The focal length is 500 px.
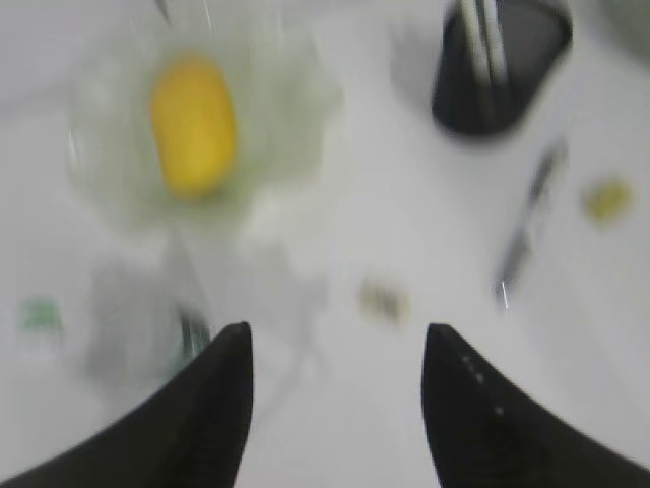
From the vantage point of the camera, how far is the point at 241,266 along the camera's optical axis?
395 mm

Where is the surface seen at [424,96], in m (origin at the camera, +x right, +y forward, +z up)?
(0.082, 0.418, 0.108)

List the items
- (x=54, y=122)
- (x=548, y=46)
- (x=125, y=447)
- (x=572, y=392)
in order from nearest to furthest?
(x=125, y=447), (x=548, y=46), (x=572, y=392), (x=54, y=122)

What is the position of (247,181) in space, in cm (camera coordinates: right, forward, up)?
(-6.4, 41.1, 3.6)

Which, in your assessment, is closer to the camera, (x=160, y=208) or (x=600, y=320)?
(x=600, y=320)

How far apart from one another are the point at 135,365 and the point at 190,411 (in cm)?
33.7

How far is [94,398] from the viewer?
1.250ft

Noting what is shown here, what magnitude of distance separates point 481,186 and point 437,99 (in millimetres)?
78

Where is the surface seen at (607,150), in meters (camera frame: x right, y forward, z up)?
(0.218, 0.388, 0.058)

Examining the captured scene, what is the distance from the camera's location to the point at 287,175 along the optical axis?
16.19 inches

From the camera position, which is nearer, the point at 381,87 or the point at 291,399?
the point at 291,399

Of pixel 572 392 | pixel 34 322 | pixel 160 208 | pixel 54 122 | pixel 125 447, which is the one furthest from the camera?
pixel 54 122

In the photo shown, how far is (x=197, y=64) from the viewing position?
382mm

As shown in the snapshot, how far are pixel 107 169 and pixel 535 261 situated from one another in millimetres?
354

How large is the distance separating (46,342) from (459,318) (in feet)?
1.05

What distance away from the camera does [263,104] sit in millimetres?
427

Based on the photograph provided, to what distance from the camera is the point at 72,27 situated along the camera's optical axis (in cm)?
42.5

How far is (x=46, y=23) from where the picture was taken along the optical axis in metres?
0.41

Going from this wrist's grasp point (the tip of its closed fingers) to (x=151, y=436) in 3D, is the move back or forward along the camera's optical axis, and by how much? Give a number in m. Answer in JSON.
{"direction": "back", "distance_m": 0.048}

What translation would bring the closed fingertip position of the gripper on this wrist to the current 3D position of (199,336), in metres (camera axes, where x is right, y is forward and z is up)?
(-0.090, 0.226, -0.041)

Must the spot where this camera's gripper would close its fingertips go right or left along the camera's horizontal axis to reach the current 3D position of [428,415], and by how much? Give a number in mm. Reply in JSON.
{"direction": "right", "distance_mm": 20}

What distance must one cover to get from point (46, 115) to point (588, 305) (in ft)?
1.55

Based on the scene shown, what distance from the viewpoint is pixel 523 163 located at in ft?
1.29

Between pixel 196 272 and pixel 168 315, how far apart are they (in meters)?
0.04

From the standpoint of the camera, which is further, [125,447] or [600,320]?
[600,320]

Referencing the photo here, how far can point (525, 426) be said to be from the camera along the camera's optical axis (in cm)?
7.6

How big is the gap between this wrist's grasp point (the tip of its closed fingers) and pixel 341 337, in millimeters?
258
